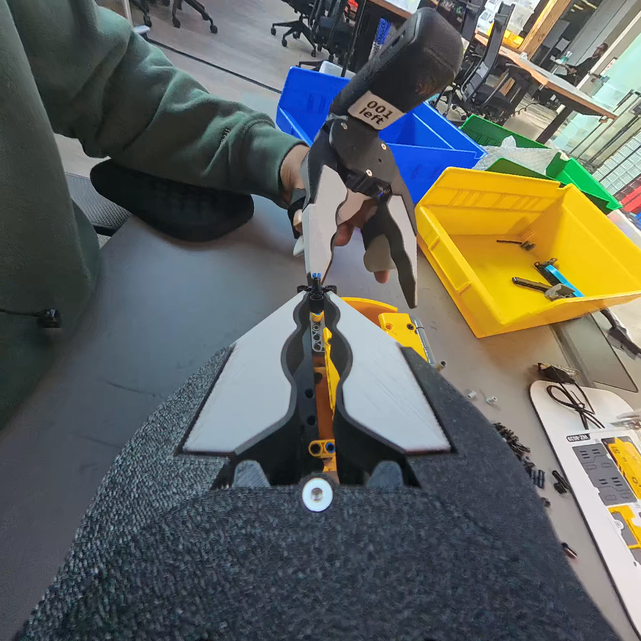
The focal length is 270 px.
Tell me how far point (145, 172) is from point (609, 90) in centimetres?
653.6

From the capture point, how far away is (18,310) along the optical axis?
0.535 feet

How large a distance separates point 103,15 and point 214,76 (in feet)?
8.942

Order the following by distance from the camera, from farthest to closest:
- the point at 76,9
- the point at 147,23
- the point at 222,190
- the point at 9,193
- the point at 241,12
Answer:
the point at 241,12
the point at 147,23
the point at 222,190
the point at 76,9
the point at 9,193

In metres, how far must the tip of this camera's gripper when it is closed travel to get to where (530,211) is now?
0.517

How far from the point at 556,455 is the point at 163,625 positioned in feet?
1.207

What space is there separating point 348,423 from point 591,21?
313.67 inches

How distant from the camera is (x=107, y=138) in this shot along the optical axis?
27.6 cm

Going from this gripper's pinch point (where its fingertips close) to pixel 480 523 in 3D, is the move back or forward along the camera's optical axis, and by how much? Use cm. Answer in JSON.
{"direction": "back", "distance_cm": 10.4}

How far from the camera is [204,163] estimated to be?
29.0 centimetres

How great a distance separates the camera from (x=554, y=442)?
283mm

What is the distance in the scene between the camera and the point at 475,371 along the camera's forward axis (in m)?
0.313

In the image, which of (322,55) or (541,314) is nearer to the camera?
(541,314)

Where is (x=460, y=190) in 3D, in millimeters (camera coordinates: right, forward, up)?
(198, 381, 185)

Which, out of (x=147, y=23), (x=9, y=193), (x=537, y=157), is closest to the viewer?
(x=9, y=193)

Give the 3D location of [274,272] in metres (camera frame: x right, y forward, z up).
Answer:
(-0.053, 0.310, 0.056)

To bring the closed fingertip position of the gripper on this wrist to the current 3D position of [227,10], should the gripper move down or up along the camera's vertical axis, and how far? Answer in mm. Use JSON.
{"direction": "up", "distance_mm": 3862}

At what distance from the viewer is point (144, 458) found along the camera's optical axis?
0.201 feet

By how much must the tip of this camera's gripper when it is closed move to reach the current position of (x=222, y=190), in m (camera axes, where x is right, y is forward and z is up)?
(-0.121, 0.177, 0.146)

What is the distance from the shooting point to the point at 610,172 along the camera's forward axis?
12.599ft

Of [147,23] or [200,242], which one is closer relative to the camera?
[200,242]

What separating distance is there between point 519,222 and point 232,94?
2520mm

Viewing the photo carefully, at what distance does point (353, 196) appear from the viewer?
0.246 meters

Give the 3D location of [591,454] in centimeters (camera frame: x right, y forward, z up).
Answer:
(28.3, 28.1, -14.0)

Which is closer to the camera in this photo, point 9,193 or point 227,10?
point 9,193

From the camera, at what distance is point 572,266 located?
453 millimetres

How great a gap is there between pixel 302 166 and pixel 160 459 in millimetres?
212
